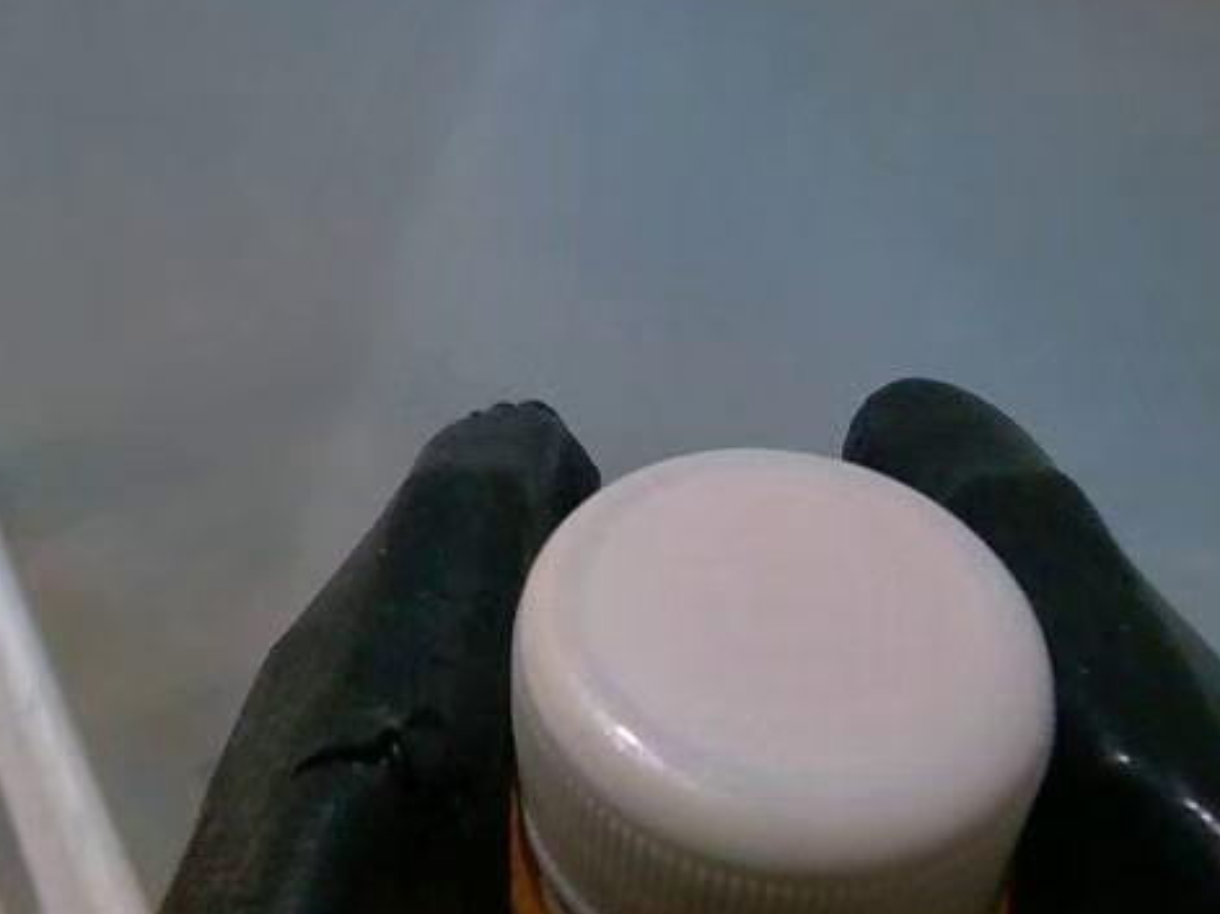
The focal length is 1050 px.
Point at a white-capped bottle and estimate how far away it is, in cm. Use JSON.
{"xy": [778, 708], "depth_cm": 5.5}
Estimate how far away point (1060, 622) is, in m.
0.063
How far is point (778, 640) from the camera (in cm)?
5.8
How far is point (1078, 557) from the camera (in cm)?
6.7
